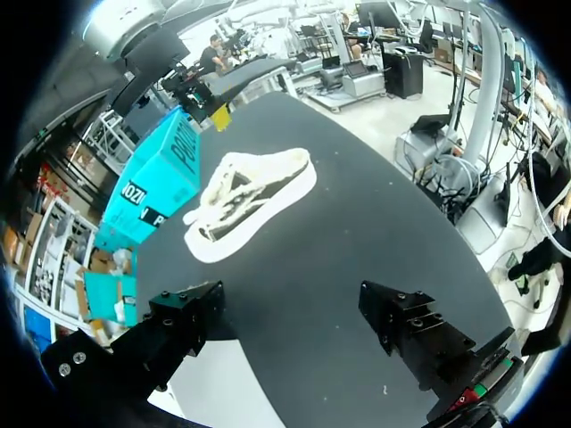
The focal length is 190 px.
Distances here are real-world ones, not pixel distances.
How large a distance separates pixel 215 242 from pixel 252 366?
7.77 inches

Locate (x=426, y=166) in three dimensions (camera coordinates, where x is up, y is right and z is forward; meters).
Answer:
(0.289, 0.728, 0.800)

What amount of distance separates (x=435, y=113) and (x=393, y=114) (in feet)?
1.707

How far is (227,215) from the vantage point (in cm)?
26.5

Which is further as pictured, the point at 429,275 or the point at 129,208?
the point at 129,208

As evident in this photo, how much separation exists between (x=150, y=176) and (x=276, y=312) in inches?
15.45

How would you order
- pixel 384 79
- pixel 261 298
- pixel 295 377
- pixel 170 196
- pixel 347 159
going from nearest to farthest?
pixel 295 377 → pixel 261 298 → pixel 347 159 → pixel 170 196 → pixel 384 79

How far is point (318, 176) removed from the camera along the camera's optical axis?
0.330m

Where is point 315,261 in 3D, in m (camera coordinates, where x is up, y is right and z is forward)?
(-0.058, 0.033, 0.255)

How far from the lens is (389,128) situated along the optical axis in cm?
134.1

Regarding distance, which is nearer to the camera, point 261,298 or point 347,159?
point 261,298

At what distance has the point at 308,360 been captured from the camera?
188 millimetres

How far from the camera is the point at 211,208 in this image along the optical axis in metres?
0.262

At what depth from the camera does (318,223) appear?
0.931ft

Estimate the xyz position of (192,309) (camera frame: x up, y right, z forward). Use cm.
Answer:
(-4.0, -4.4, 6.9)

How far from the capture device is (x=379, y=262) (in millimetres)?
224

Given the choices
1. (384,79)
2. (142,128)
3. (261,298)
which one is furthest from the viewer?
(384,79)

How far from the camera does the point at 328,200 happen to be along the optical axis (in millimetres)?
298

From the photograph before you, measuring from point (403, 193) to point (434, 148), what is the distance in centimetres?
84.4

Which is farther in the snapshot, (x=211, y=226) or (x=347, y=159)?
(x=347, y=159)

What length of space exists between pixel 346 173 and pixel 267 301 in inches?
9.66

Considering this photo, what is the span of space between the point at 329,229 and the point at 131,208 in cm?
47.8

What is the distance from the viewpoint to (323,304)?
0.222m
